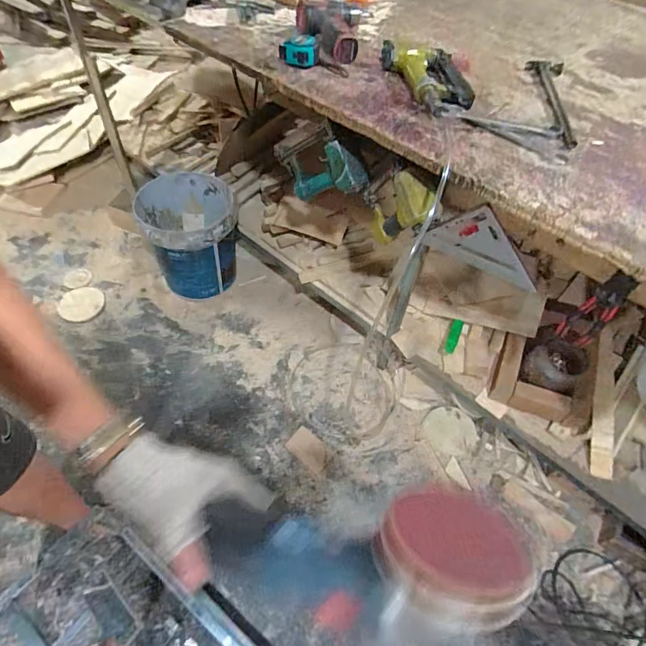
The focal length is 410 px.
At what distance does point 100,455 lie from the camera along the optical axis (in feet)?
1.11

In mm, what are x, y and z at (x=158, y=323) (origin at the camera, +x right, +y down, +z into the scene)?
(-523, 1, 1292)

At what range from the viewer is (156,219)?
50.89 inches

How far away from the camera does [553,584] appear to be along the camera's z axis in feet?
3.14

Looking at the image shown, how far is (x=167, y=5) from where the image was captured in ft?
2.82

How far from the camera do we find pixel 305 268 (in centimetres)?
120.5

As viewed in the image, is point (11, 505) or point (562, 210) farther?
point (11, 505)

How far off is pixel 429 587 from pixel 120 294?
1.35 m

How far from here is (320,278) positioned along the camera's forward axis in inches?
47.41

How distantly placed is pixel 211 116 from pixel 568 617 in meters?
1.83

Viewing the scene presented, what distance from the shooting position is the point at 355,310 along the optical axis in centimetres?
119.4

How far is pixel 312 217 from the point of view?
1209 mm

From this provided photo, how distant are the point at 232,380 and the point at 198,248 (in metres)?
0.40

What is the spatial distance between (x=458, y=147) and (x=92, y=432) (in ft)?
2.07

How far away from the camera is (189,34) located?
82.6 centimetres

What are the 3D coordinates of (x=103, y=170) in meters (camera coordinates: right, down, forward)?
(-0.860, -0.596, 1.586)

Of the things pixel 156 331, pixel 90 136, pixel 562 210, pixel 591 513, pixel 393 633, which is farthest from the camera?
pixel 90 136

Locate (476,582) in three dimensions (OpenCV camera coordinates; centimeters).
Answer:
(8.9, 15.1, 23.6)

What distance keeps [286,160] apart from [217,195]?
49.8 centimetres

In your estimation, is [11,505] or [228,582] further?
[228,582]

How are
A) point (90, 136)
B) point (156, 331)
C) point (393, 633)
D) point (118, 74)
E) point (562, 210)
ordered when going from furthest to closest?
point (118, 74)
point (90, 136)
point (156, 331)
point (393, 633)
point (562, 210)

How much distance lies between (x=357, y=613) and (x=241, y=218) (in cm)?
112.7

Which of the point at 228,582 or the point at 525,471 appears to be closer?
the point at 228,582
